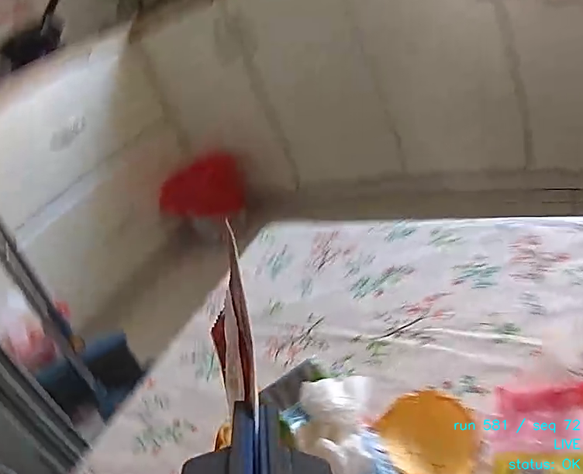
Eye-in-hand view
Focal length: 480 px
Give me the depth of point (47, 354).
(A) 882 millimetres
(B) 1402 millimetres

(A)

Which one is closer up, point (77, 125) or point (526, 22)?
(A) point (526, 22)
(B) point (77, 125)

(A)

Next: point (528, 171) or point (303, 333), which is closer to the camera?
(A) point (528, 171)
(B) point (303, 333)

(B)

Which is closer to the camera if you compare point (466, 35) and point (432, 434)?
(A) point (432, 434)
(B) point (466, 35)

(A)

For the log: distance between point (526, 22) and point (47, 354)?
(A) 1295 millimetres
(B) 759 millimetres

(A)

